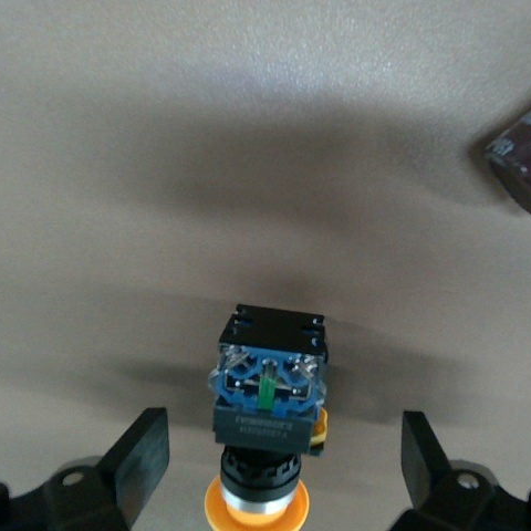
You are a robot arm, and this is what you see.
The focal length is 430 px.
- the button at pixel (267, 435) sideways distance from gripper: Left: 0.6 centimeters.
